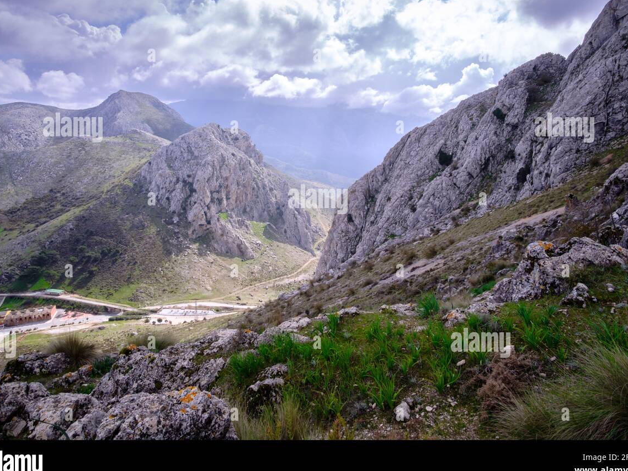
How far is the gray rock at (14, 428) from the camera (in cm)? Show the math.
Edges: (3, 427), (26, 427)
Actual size ≈ 32.3 cm
Size in pixels = 26 - 3 = 23 px
Focal length ≈ 280 px
Depth = focal length · actual size / size in pixels = 280 · 32.3 / 23 = 393.2 cm
